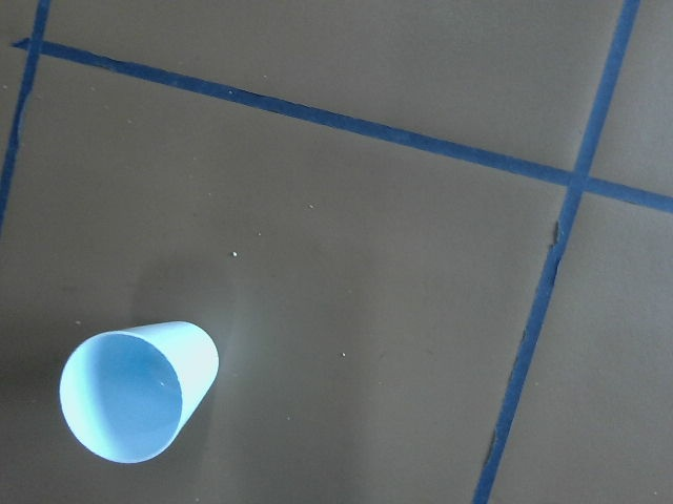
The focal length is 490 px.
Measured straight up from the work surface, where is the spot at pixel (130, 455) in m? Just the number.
0.080

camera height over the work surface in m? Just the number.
0.340

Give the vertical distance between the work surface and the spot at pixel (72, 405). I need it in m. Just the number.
0.078

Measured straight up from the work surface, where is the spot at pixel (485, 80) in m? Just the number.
0.000

